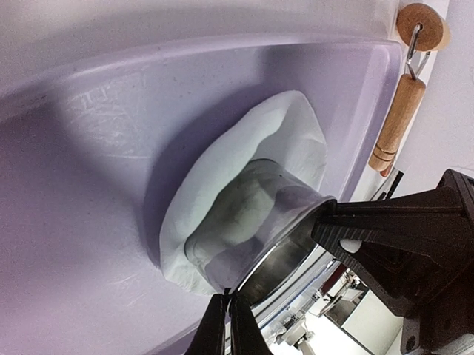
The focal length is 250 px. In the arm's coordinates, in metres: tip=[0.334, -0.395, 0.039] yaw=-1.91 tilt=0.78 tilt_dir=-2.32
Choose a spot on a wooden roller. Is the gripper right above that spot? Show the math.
Wooden roller: at (422, 18)
Where the gripper would land: (201, 269)
Error right in the picture ≈ 0.200 m
Error up in the picture ≈ 0.103 m
Picture right, in the arm's axes = (cos(yaw), sin(yaw)) = (cos(-1.91), sin(-1.91)) = (-0.333, -0.943)
Picture up, in the arm's axes = (-sin(yaw), cos(yaw)) = (0.943, -0.333)
Move = error right · picture right + error up · picture up = 0.200 · (-0.333, -0.943) + 0.103 · (0.943, -0.333) = (0.031, -0.223) m
New position = tip + move = (0.334, -0.395) + (0.031, -0.223) = (0.365, -0.618) m
Length of the move = √(0.031² + (-0.223)²) = 0.225 m
Lined up (within 0.02 m)? 0.225 ≥ 0.02, so no
